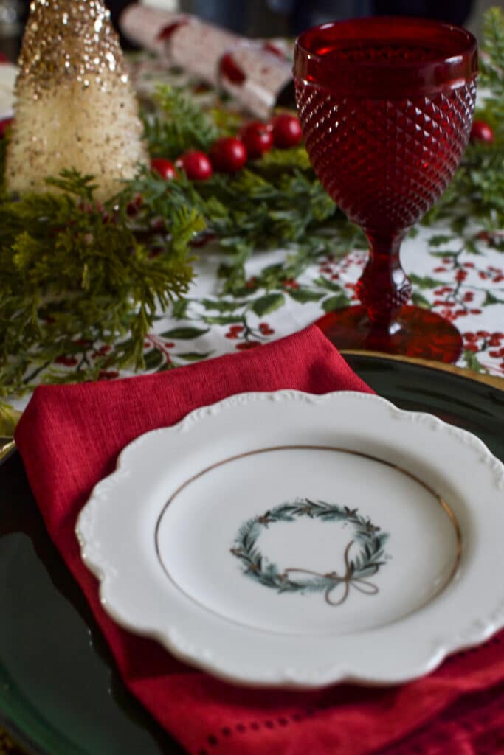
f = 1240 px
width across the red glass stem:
26mm.
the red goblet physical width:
73mm.
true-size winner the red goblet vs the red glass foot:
The red goblet.
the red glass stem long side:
49mm.
